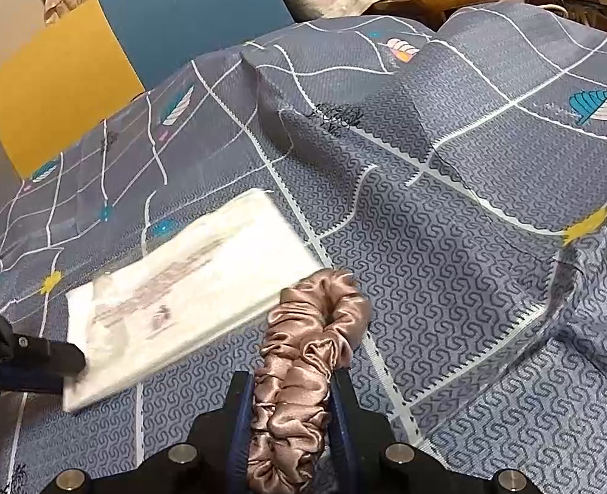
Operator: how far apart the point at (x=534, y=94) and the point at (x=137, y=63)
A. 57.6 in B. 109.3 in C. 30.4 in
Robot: C. 30.4 in
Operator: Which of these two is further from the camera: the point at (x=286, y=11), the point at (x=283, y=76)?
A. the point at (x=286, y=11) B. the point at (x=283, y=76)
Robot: A. the point at (x=286, y=11)
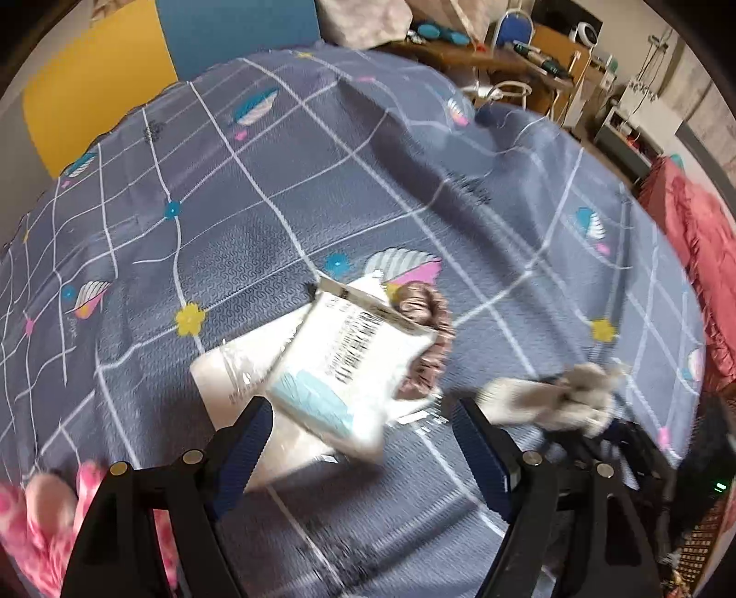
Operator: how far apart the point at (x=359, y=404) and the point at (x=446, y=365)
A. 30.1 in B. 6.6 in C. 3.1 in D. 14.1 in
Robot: C. 3.1 in
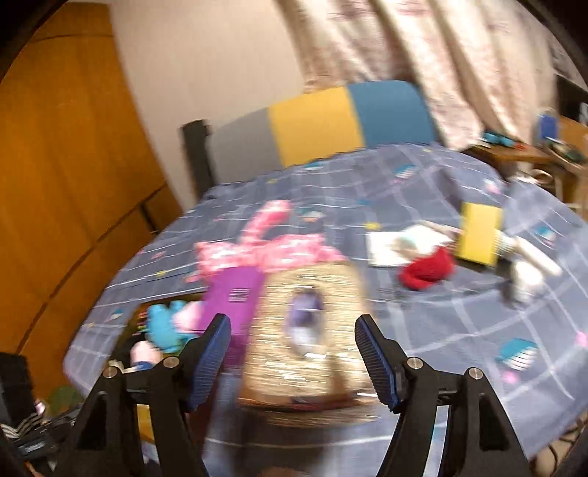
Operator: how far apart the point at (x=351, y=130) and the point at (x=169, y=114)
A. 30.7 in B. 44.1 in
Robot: B. 44.1 in
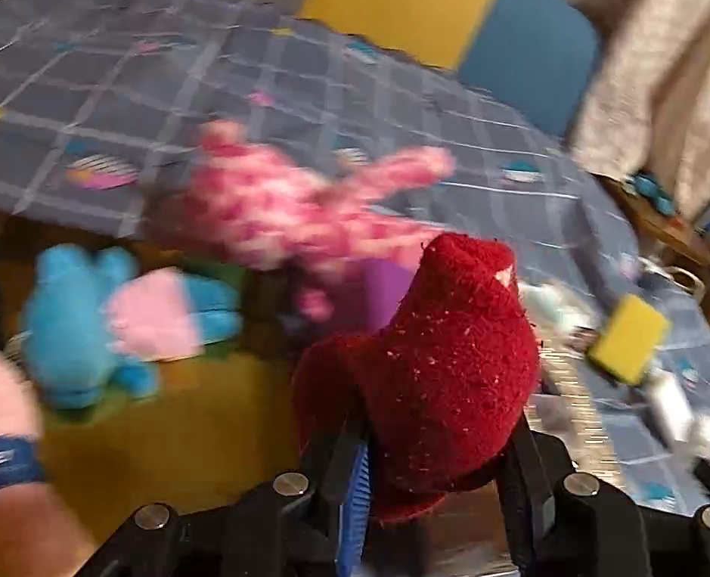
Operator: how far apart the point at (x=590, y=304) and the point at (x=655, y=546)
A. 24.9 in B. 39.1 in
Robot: A. 24.9 in
